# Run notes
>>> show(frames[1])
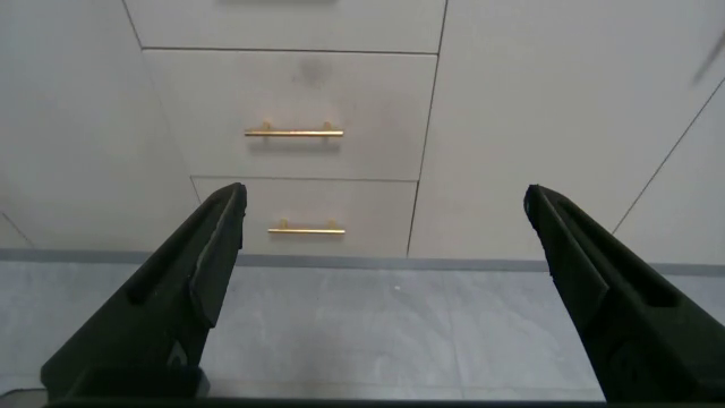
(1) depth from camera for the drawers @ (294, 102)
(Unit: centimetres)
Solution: 57.9
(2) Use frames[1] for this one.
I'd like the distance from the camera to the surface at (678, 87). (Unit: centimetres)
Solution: 56.5
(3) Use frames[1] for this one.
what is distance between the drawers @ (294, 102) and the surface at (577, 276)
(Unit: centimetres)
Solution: 53.5
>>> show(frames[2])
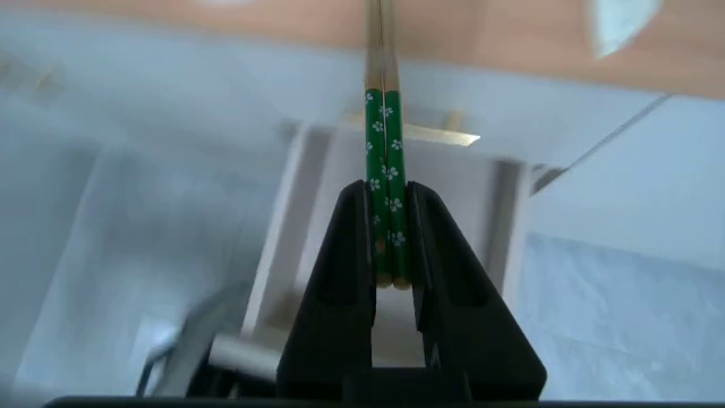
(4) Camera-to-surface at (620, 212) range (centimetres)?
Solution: 64.6
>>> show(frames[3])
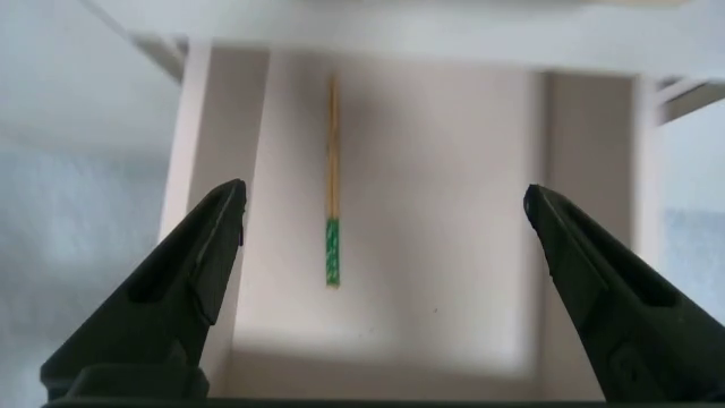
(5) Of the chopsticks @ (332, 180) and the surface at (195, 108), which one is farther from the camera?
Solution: chopsticks @ (332, 180)
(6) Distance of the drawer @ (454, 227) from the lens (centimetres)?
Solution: 42.0
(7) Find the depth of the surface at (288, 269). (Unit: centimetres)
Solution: 42.2
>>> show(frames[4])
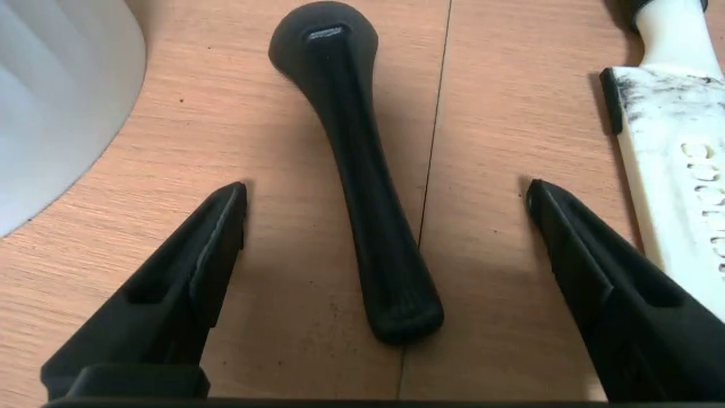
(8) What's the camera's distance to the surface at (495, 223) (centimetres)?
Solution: 14.1
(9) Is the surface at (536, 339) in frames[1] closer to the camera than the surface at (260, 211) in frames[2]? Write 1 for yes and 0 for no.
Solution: 1
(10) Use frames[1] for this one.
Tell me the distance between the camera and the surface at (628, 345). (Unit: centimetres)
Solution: 8.2
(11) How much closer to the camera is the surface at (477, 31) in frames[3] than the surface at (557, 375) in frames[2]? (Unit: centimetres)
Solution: 71.4
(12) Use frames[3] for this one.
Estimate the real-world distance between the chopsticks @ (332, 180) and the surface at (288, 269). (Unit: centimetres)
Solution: 11.3
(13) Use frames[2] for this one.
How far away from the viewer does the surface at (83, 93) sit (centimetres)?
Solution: 61.0
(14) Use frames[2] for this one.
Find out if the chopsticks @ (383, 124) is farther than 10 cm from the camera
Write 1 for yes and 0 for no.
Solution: 1
